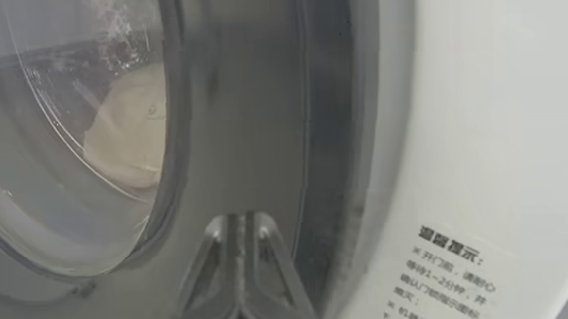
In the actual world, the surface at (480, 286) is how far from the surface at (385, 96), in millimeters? Approximately 71 mm.
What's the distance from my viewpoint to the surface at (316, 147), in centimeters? Approximately 15.6 cm.
